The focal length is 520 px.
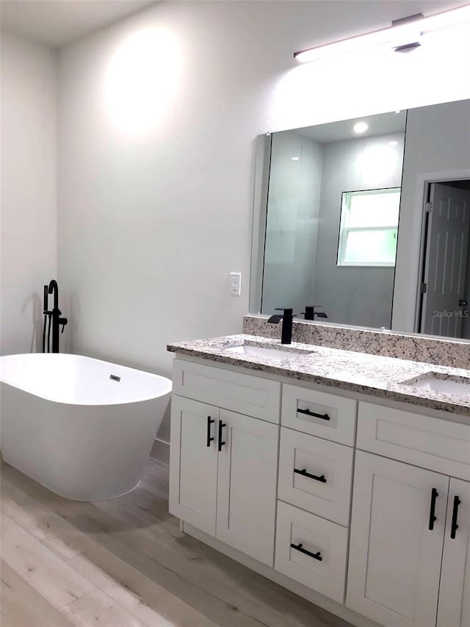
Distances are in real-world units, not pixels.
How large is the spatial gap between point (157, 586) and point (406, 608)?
0.93m

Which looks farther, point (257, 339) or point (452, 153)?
point (257, 339)

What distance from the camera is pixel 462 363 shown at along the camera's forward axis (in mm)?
2018

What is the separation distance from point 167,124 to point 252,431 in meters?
2.00

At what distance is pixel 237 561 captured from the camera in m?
2.17

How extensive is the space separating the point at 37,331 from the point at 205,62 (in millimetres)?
2306

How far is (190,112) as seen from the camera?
298cm

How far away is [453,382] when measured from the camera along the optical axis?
1875 mm

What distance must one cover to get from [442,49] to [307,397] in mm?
1461

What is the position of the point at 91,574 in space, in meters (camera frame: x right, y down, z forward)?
(-0.57, 1.04, 2.06)

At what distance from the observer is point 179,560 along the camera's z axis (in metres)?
2.17

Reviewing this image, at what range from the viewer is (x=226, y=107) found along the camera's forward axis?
2.79m

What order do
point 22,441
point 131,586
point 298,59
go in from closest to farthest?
point 131,586
point 298,59
point 22,441

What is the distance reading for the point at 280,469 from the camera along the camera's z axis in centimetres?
191

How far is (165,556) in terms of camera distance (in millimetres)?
2197

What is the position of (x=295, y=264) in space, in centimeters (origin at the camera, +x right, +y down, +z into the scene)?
(30, -24, 255)

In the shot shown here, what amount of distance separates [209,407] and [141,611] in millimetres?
776

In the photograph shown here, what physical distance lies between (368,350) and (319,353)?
0.22 metres

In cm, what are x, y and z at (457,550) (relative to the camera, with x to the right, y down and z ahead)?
(64, 68, 148)

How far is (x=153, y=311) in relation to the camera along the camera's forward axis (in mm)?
3270

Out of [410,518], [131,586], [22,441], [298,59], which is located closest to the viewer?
[410,518]

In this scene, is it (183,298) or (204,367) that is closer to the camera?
(204,367)
